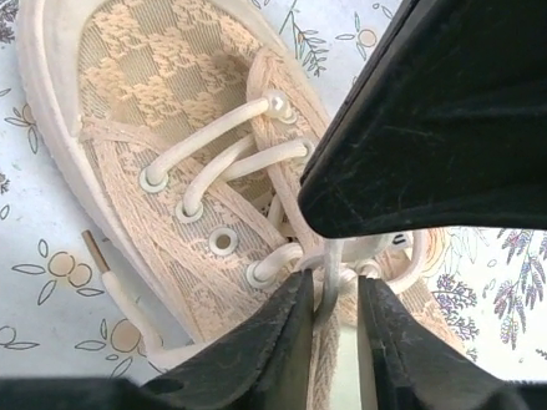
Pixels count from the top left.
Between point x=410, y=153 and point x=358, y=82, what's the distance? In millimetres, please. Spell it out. seventeen millimetres
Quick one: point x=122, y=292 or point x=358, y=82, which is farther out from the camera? point x=122, y=292
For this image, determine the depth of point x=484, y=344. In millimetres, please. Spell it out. two hundred forty-three millimetres
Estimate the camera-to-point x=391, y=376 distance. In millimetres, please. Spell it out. seventy-nine millimetres
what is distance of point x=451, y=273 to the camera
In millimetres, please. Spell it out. two hundred forty-seven millimetres
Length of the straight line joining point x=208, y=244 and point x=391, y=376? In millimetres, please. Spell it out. ninety-seven millimetres
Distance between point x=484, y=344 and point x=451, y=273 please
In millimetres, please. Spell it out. thirty-seven millimetres
